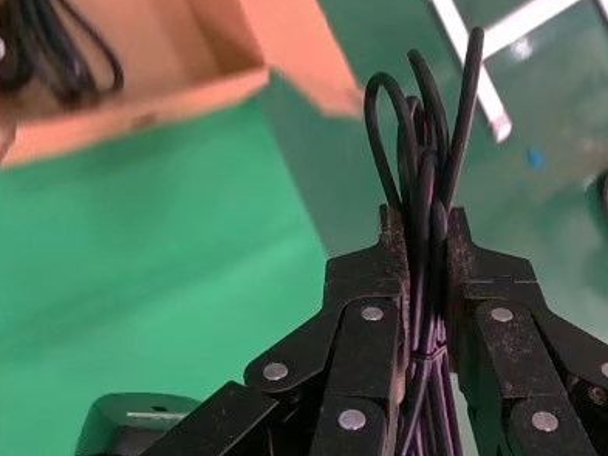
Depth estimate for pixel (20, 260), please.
About 15.8 in.
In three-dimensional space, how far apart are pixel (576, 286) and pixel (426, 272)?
About 78.1 in.
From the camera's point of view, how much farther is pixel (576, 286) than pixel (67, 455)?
About 62.1 in.
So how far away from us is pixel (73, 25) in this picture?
About 17.9 in.
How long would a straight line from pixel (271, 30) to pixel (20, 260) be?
About 9.3 in.
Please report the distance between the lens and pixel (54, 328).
About 15.7 in.
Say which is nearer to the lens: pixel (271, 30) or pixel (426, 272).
Pixel (426, 272).
